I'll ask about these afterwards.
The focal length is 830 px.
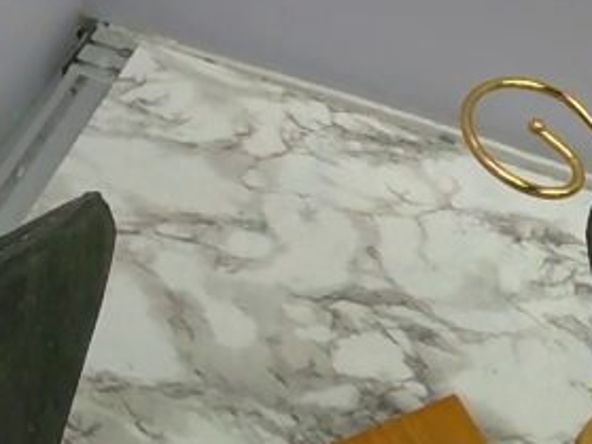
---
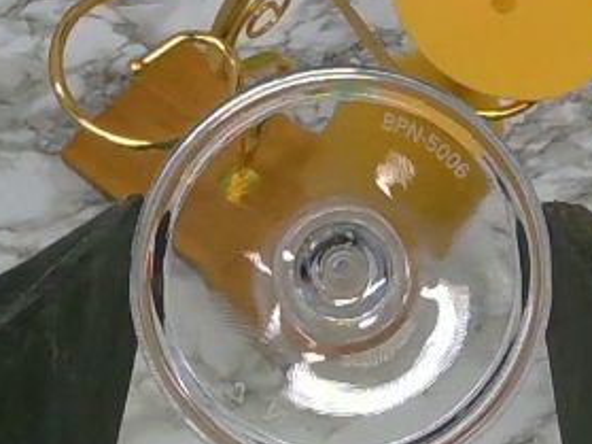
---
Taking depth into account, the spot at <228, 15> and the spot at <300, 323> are 0.230 m apart.
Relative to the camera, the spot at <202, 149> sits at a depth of 0.142 m.
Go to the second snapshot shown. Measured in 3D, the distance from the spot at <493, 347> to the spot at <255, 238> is 0.044 m.
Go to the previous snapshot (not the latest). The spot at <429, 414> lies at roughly 0.565 m from the camera.
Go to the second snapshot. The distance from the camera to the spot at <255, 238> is 0.145 m.
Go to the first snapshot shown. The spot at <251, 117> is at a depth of 0.737 m.
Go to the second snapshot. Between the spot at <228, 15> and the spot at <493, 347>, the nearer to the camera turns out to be the spot at <493, 347>.
